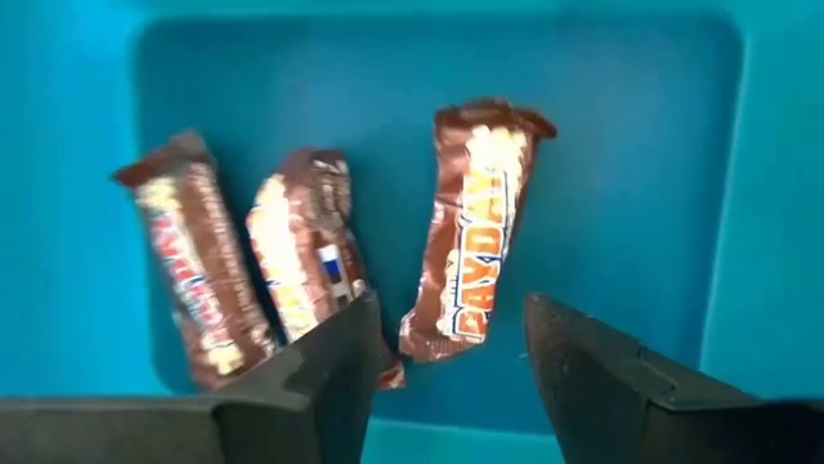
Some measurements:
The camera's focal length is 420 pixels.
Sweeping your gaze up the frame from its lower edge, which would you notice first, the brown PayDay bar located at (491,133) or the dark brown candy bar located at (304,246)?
the dark brown candy bar
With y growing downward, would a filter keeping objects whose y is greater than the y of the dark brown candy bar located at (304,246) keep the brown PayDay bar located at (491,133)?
no
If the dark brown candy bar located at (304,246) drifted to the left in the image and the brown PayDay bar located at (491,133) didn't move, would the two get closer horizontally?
no
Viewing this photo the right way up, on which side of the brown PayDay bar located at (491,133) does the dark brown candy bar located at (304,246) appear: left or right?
left
